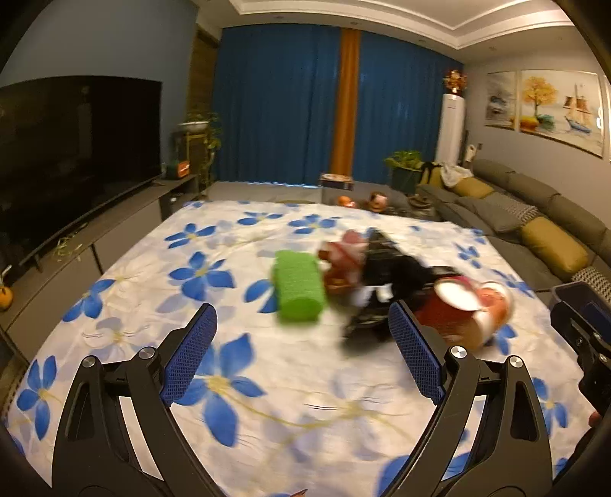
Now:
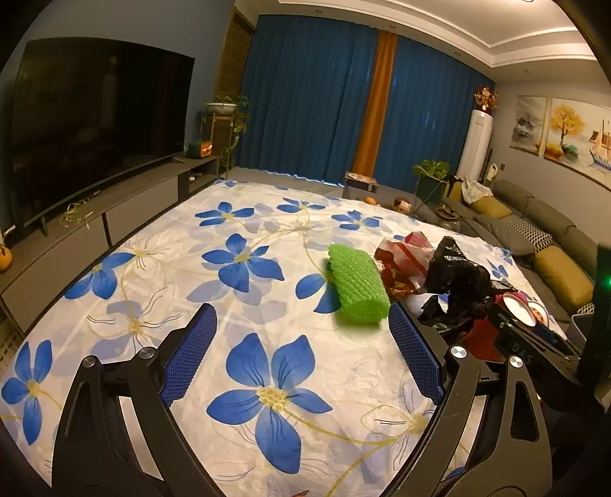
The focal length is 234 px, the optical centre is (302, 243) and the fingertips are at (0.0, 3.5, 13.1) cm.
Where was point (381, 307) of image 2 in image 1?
[316, 304]
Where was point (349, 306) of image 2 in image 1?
[285, 304]
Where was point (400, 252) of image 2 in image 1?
[336, 251]
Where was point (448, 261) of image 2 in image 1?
[372, 254]
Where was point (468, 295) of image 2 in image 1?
[408, 284]
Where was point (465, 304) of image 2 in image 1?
[406, 293]
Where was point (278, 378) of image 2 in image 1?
[223, 368]
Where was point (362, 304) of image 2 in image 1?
[296, 302]
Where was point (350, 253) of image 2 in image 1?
[292, 257]
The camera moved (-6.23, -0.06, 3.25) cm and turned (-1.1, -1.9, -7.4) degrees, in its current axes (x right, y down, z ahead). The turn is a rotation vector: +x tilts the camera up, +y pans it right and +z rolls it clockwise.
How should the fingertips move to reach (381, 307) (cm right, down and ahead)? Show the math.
Same point in image 1: (316, 304)
Lens distortion: too large to triangulate
Estimated depth ≈ 20.9 cm
Right of the camera ≈ 7.6 cm
Down from the camera ≈ 6.2 cm
Offset = (right, down, depth) - fingertips = (7.6, 6.2, 20.9) - (0.0, 3.5, 13.1) = (7.6, 2.7, 7.8) cm
Would the fingertips close on that exact spot? no
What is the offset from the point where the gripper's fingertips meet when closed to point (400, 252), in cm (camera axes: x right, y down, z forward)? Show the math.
Same point in image 1: (336, 251)
Lens distortion: too large to triangulate
Estimated depth ≈ 24.7 cm
Right of the camera ≈ 11.0 cm
Down from the camera ≈ 1.0 cm
Offset = (right, down, depth) - fingertips = (11.0, 1.0, 24.7) - (0.0, 3.5, 13.1) = (11.0, -2.5, 11.6) cm
Would the fingertips close on that exact spot? no
